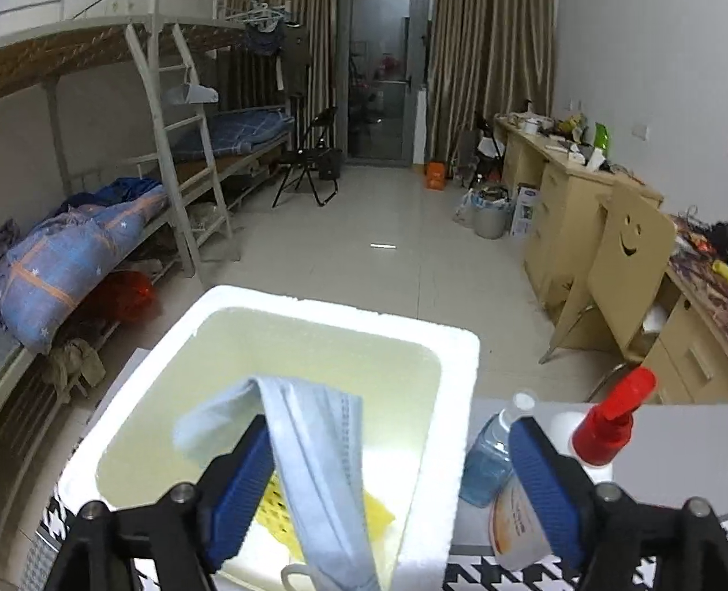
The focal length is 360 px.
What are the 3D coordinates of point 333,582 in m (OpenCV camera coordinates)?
(-0.011, 0.084, 0.079)

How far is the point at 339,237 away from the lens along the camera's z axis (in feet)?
7.39

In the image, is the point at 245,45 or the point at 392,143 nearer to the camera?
the point at 245,45

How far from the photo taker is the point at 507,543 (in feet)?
0.62

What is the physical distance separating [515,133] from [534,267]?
1031 mm

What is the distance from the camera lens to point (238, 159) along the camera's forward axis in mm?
2409

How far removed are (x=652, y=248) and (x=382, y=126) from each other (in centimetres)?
315.7

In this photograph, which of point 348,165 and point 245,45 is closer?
point 245,45

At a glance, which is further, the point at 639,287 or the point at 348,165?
the point at 348,165

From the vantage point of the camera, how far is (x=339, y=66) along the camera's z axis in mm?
2985

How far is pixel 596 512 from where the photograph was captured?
58 millimetres

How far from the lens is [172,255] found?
1940 millimetres

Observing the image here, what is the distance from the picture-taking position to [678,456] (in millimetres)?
249

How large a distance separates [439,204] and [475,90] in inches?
49.50

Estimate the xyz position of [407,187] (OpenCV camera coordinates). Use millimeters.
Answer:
(378, -967, 3058)

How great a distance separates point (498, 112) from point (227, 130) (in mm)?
2487

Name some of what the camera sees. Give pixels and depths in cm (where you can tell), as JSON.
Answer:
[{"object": "light blue face mask", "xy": [314, 452], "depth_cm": 10.0}, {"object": "white tube", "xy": [519, 520], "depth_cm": 17.6}, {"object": "white foam box", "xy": [454, 346], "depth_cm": 18.3}, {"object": "red-capped spray bottle", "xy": [613, 423]}]

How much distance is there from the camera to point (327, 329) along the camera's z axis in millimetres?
202
